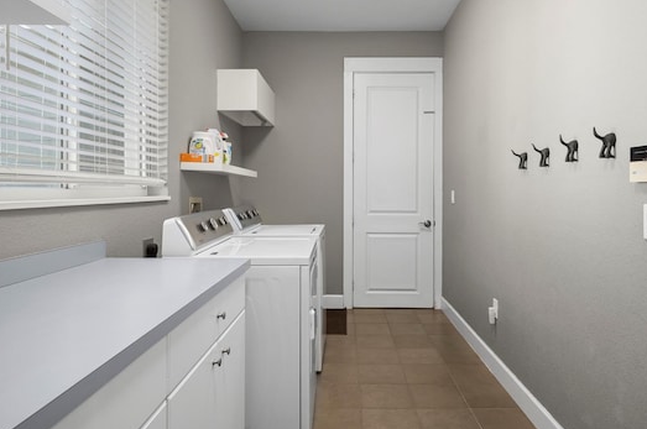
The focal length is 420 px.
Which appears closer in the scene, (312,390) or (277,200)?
(312,390)

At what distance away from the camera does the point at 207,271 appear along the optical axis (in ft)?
4.61

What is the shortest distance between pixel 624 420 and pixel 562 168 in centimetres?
97

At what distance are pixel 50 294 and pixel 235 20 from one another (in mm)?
3356

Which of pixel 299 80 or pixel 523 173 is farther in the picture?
pixel 299 80

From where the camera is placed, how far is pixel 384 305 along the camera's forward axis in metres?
4.14

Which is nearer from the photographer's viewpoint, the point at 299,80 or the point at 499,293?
the point at 499,293

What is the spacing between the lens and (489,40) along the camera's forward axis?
2.67 metres

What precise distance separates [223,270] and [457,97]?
2.81 meters

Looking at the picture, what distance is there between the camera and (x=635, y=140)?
1.29 m

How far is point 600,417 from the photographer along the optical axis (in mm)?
1506

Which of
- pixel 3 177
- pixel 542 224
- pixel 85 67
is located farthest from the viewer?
pixel 542 224

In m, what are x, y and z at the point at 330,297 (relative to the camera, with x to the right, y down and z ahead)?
(0.08, 0.80, 4.15)

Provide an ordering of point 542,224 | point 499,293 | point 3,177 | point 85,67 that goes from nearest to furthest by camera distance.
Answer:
1. point 3,177
2. point 85,67
3. point 542,224
4. point 499,293

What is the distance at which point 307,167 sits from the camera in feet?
13.5

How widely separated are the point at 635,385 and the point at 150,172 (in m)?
2.22

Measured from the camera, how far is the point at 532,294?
2.07 meters

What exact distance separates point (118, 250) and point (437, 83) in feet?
10.6

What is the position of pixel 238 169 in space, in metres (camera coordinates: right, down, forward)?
(-0.59, -0.31, 3.00)

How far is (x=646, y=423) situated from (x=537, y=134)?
49.9 inches

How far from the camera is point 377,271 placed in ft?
13.6

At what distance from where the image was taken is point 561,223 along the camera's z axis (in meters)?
1.78

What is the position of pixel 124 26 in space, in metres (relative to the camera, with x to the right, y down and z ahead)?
(-0.88, -0.84, 1.92)
